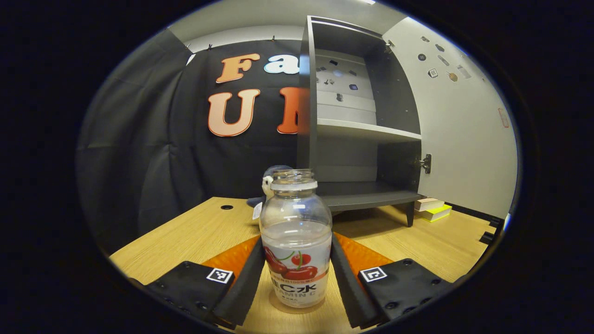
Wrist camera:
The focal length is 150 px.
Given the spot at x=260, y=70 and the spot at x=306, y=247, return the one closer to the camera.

The spot at x=306, y=247

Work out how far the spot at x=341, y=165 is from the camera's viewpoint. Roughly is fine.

Around 60 cm

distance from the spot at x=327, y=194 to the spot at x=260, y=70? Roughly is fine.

Around 95 cm

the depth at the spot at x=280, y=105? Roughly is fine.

Around 77 cm

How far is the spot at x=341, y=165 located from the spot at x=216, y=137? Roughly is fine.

Around 71 cm

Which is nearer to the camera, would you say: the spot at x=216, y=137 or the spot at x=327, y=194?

The spot at x=327, y=194

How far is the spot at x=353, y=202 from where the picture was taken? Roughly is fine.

Around 32 cm

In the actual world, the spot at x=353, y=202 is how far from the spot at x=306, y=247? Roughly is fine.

Around 26 cm

